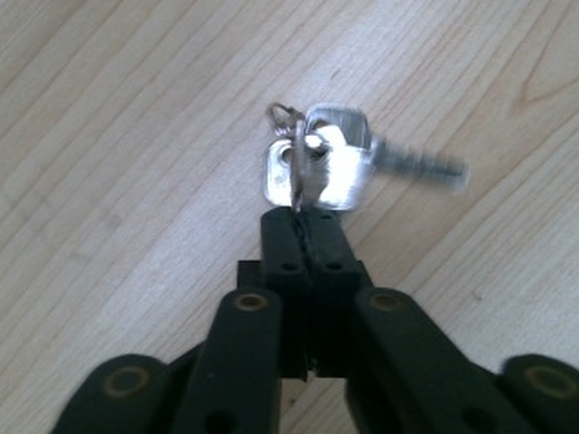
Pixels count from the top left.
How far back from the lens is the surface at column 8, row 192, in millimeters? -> 123 mm
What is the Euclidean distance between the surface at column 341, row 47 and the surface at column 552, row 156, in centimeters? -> 7.3 cm
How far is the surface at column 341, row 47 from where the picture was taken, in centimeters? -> 12.7 cm
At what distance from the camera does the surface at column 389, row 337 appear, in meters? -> 0.064 m
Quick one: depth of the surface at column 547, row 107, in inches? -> 5.0 in
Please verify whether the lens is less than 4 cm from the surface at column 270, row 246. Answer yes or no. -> no
